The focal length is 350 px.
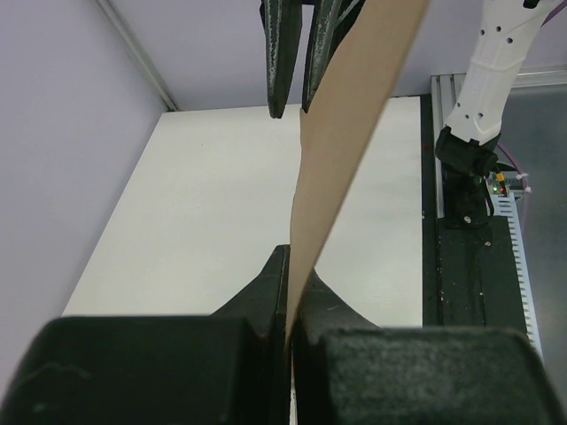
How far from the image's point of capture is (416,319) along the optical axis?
21.56 inches

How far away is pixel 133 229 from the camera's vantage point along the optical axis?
2.592 ft

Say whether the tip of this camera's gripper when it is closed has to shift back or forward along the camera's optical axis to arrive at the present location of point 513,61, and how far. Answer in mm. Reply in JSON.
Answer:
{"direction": "forward", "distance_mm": 275}

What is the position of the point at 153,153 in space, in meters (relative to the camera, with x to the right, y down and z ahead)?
(-0.358, -0.158, 0.919)

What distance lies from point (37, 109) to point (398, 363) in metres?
0.835

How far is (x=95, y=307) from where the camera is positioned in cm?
70.2

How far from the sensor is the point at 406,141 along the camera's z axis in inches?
29.29

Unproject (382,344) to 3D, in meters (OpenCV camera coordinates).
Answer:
(0.009, 0.012, 0.032)

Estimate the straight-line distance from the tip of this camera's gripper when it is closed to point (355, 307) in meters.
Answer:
0.465

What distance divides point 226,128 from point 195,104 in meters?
0.203

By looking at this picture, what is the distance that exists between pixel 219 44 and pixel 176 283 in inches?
22.99

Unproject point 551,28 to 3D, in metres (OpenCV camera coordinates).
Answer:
(0.528, -0.370, 0.688)

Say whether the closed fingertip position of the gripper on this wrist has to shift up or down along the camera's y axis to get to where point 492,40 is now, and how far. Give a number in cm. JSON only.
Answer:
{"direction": "up", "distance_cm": 23.1}

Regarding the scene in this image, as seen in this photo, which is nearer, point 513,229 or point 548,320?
point 548,320

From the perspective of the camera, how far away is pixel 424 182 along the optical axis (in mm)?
678

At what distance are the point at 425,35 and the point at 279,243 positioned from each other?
55.0 cm

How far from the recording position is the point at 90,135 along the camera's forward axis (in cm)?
78.2

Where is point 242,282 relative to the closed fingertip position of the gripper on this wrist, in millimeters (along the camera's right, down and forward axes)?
(-87, 113, 504)

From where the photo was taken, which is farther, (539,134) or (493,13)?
(539,134)

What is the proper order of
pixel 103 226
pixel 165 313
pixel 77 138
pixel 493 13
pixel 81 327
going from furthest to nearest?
pixel 103 226, pixel 77 138, pixel 165 313, pixel 493 13, pixel 81 327

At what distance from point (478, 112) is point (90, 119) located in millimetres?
781

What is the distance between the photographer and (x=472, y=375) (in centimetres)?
3.1

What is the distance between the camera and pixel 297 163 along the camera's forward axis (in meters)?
0.781

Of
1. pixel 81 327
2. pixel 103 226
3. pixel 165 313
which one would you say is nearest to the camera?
pixel 81 327

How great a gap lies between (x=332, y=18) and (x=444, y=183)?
0.590 metres

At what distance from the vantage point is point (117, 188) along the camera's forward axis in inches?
33.81

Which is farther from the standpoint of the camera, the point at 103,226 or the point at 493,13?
the point at 103,226
